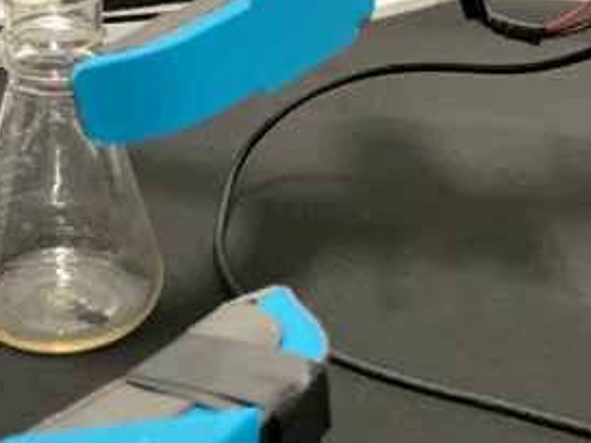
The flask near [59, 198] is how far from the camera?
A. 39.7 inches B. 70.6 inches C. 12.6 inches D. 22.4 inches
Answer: C.
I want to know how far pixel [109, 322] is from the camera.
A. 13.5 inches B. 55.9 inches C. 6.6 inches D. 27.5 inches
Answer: A.
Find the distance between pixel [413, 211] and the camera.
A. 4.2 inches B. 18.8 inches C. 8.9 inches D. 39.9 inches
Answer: B.
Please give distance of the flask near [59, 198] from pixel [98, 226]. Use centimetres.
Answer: 1.8 centimetres
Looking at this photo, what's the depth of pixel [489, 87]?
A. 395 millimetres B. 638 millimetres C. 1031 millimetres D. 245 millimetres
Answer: B.
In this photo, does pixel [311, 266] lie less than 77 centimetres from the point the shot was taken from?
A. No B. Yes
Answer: B.
